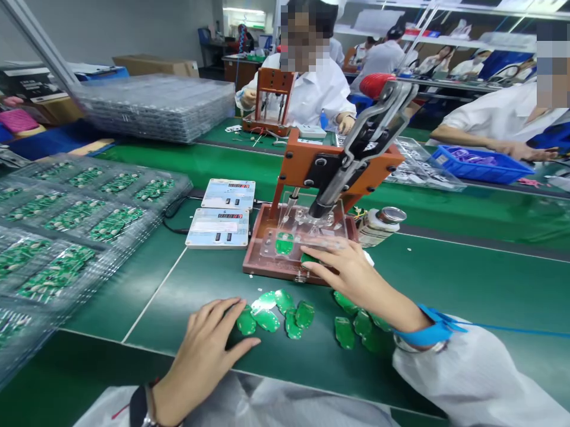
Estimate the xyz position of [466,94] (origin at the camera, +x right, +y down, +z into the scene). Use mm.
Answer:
(3082, -2706, 3520)

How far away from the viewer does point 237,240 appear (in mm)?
354

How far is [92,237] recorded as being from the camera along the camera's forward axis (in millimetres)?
310

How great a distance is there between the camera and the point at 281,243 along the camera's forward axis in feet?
0.99

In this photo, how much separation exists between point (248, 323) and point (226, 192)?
343mm

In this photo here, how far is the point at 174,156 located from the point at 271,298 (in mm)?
780

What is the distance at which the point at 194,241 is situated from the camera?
1.100ft

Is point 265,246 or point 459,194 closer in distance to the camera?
point 265,246

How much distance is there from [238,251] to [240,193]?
0.18m

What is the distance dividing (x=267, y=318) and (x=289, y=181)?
0.28m

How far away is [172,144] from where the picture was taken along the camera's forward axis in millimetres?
672

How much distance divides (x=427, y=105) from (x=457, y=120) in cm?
463.6

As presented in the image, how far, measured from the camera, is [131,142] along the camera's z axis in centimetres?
69.6

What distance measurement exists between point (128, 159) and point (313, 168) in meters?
0.98

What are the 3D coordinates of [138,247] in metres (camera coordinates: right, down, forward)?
(-0.292, 0.089, 0.338)

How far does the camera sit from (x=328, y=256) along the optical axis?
0.862 ft

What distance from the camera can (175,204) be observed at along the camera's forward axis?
41.1 centimetres

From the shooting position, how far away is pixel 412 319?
0.747ft

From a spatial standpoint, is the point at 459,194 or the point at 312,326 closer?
the point at 312,326

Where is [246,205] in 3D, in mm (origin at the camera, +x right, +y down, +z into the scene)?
(-91, -24, 421)
